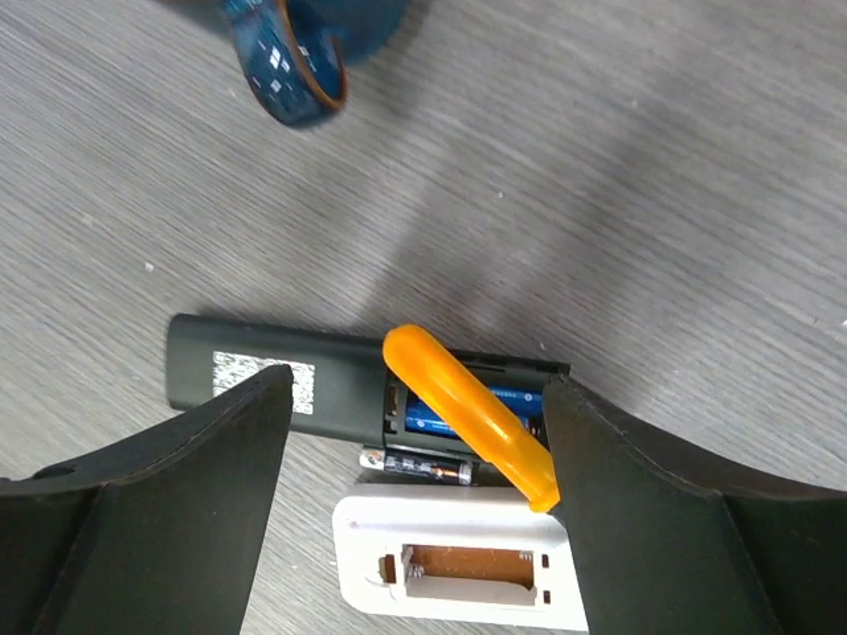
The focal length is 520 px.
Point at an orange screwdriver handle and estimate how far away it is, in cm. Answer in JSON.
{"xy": [470, 417], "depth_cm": 15.7}
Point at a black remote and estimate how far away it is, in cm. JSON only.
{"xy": [347, 386], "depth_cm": 18.3}
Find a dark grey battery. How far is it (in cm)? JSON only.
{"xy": [424, 467], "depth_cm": 18.8}
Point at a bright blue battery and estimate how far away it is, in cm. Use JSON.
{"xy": [424, 417], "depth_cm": 17.9}
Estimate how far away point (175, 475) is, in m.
0.080
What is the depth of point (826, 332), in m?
0.156
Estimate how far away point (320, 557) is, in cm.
21.5
